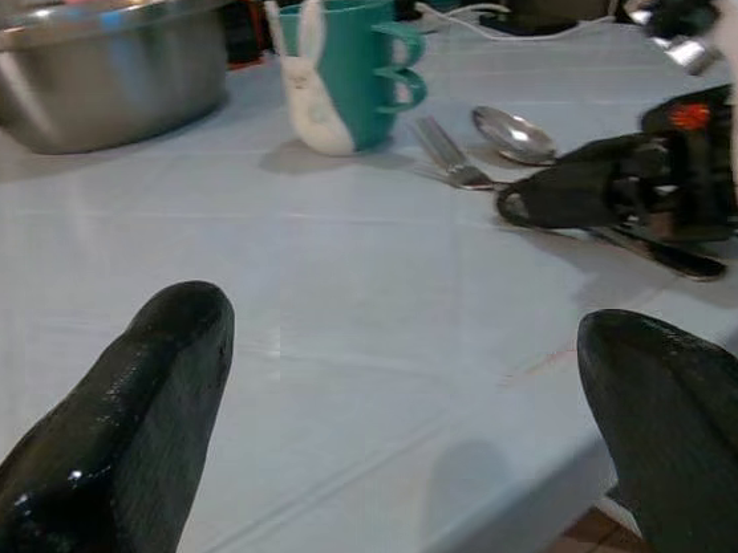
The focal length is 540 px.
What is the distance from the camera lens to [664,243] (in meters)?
0.24

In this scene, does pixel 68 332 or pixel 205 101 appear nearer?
pixel 68 332

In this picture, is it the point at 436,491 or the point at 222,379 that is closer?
the point at 222,379

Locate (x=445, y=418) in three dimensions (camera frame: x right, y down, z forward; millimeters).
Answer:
(25, 47, 176)

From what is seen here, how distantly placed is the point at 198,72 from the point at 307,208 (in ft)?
0.83

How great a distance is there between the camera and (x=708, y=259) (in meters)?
0.23

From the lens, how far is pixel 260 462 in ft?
0.55

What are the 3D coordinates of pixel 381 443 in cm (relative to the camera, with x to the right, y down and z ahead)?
(0.4, 5.3, 16.9)

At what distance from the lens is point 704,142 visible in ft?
0.67

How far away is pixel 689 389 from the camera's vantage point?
69 mm

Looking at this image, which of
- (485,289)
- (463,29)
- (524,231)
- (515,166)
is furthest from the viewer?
(463,29)

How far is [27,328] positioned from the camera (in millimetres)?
248

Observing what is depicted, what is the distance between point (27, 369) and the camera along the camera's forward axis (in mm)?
220

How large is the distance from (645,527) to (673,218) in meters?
0.17

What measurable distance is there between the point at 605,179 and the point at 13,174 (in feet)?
1.51

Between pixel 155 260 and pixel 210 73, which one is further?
pixel 210 73

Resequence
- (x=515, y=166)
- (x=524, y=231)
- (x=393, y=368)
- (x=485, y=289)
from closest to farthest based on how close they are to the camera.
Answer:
1. (x=393, y=368)
2. (x=485, y=289)
3. (x=524, y=231)
4. (x=515, y=166)

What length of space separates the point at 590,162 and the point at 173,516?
0.22 meters

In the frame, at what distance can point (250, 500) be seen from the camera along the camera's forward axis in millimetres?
155

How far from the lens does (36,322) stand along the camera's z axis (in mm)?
250

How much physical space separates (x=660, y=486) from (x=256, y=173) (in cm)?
34.2

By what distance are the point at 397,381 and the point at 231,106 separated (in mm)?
433

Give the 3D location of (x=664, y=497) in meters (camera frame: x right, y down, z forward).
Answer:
(0.041, 0.031, 0.074)
